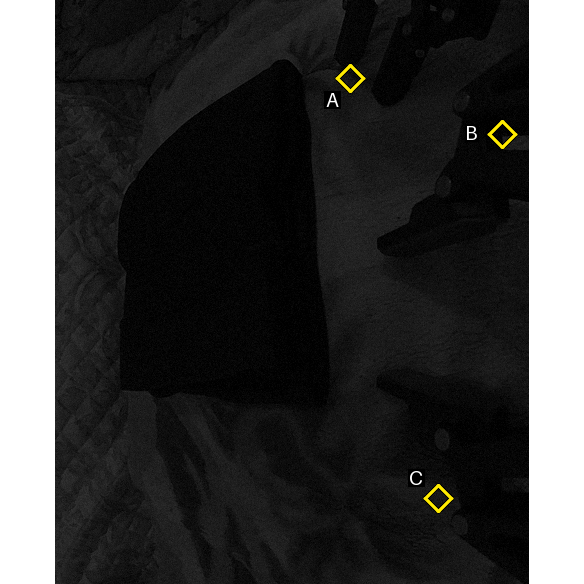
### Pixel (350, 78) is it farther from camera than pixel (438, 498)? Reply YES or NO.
YES.

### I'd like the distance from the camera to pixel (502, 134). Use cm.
6.2 cm.

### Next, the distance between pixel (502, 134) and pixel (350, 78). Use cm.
12.5 cm.

